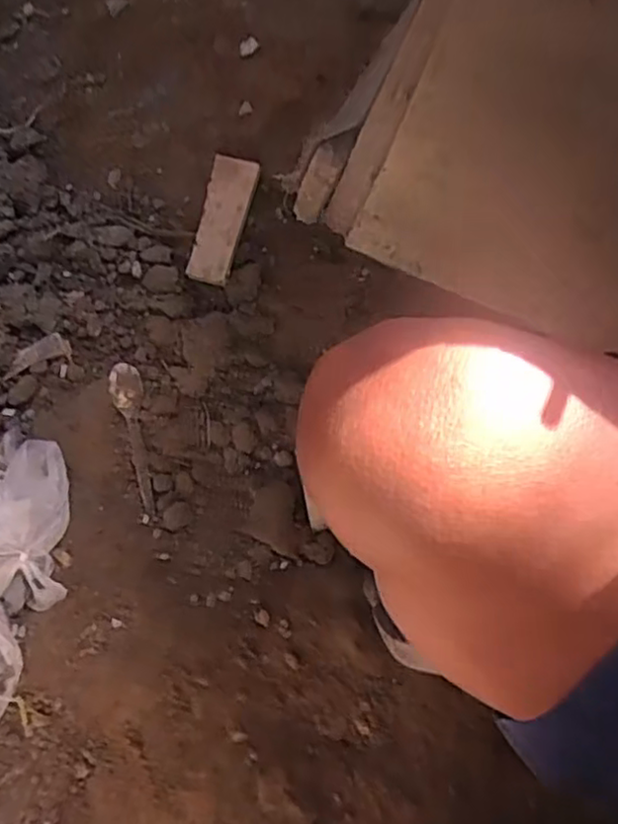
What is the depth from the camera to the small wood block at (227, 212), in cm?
63.4
